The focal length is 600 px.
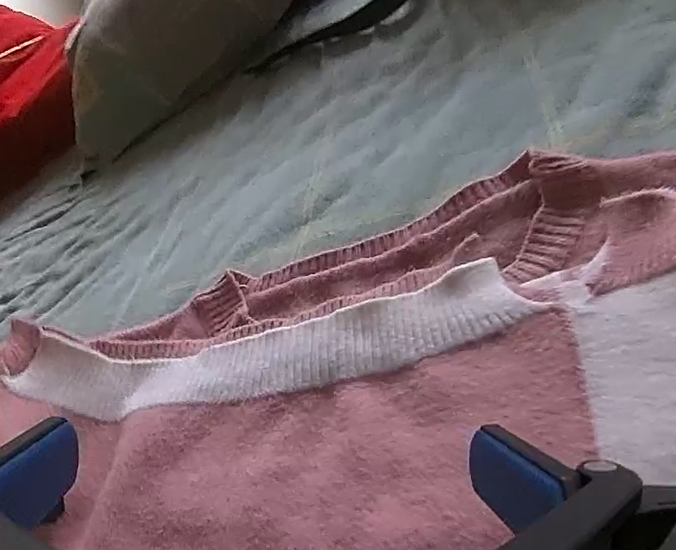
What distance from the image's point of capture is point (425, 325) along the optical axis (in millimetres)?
244

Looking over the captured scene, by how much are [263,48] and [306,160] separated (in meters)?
0.315

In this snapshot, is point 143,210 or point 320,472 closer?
point 320,472

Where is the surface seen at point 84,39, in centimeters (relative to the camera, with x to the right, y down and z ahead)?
(-35.0, -33.4, 76.0)

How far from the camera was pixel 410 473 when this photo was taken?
204 mm

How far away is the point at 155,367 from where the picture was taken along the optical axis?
32.1cm

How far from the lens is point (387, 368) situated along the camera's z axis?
24.3 cm

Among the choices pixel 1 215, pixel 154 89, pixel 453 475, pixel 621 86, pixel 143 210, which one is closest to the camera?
pixel 453 475

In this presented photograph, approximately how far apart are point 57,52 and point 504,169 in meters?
1.028

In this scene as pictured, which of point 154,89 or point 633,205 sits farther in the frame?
point 154,89

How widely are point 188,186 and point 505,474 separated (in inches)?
18.51

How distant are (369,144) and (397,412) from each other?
23.0 cm

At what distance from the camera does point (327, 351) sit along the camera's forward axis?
263mm

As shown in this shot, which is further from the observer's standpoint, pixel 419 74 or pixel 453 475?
pixel 419 74

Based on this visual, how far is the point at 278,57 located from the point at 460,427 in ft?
1.714

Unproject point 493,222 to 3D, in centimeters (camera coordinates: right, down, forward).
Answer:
(7.4, -2.4, 28.1)

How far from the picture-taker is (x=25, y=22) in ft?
3.878

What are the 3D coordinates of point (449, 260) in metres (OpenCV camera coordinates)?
(0.051, -0.007, 0.274)

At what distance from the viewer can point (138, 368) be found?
0.322 metres

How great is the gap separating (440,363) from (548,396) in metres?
0.048

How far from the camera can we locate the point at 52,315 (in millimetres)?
508

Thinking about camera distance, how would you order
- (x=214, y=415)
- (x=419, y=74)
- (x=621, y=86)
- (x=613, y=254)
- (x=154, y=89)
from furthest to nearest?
1. (x=154, y=89)
2. (x=419, y=74)
3. (x=621, y=86)
4. (x=214, y=415)
5. (x=613, y=254)

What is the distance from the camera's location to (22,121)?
892mm
